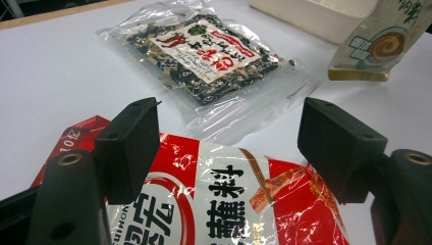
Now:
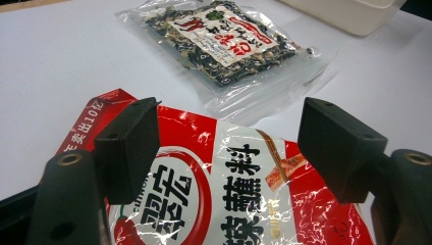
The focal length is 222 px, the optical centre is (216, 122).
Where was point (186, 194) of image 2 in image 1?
[169, 223]
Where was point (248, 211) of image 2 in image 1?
[232, 237]
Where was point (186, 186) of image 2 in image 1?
[169, 214]
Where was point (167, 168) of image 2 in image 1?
[148, 196]
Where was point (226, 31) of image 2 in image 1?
[209, 45]
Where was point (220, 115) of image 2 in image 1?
[203, 136]
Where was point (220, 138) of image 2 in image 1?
[203, 160]
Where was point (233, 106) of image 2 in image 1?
[217, 124]
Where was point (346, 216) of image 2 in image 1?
[331, 239]
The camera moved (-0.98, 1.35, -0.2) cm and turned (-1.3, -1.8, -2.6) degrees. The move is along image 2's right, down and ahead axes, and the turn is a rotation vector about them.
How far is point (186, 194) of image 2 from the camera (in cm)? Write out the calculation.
Match in image 1: (169, 223)
Lens distortion: small
With the camera's turn undone = (169, 223) rotated by (1.3, 1.8, 2.6) degrees = (172, 214)
Parallax in y = 214 - 194 = 20 px
Pixels from centre = 214 - 122 = 92 px
Depth = (focal length * move down - pixels from centre * move ahead) / parallax = (222 * 1.35 - 92 * (-0.2)) / 20 = (299.7 - (-18.4)) / 20 = 318.1 / 20 = 15.9 cm
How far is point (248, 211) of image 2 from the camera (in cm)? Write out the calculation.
Match in image 1: (232, 237)
Lens distortion: small
With the camera's turn undone = (232, 237) rotated by (1.3, 1.8, 2.6) degrees = (234, 232)
Parallax in y = 232 - 211 = 21 px
Pixels from centre = 232 - 122 = 110 px
Depth = (focal length * move down - pixels from centre * move ahead) / parallax = (222 * 1.35 - 110 * (-0.2)) / 21 = (299.7 - (-22)) / 21 = 321.7 / 21 = 15.3 cm
